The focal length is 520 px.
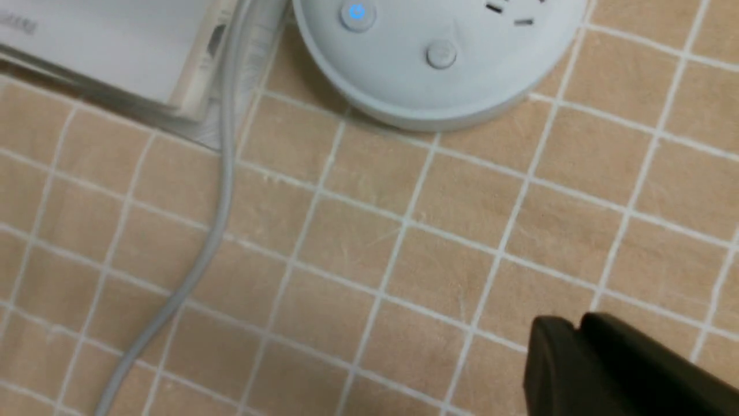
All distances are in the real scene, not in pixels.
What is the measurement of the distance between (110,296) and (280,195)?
106mm

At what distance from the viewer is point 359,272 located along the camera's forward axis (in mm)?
262

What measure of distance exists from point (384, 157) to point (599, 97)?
0.107 meters

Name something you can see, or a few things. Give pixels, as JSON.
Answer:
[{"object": "blue-lit button", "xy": [357, 13]}]

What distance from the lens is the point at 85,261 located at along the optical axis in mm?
281

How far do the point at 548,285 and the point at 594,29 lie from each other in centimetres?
12.6

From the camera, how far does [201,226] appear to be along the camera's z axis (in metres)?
0.273

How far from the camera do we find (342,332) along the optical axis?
0.860 ft

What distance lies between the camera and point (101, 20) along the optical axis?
0.244m

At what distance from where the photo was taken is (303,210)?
267mm

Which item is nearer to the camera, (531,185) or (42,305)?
(531,185)

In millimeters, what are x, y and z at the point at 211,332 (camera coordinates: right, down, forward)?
(-87, 59, 270)

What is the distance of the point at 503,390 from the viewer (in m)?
0.252

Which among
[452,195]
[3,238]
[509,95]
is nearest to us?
[509,95]

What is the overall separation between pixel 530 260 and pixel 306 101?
0.137 metres

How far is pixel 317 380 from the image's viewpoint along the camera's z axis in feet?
0.861

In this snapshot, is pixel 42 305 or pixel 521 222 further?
pixel 42 305

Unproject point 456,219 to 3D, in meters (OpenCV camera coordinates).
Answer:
(0.038, 0.001, 0.257)
